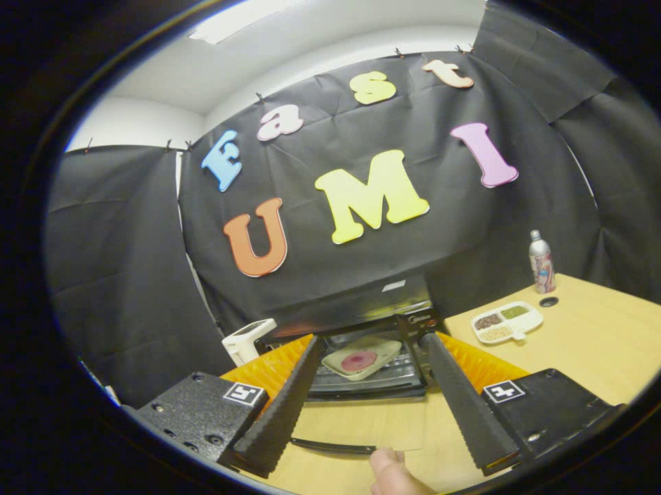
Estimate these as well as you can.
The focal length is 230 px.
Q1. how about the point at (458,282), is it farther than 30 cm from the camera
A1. Yes

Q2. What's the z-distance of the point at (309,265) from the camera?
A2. Around 82.0 cm

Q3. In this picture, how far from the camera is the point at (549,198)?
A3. Around 48.7 cm

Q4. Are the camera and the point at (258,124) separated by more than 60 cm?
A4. Yes

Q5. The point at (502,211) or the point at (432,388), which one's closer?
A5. The point at (432,388)

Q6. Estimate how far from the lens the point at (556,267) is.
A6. Around 48.1 cm

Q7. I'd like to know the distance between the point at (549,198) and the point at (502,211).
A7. Around 23.1 cm

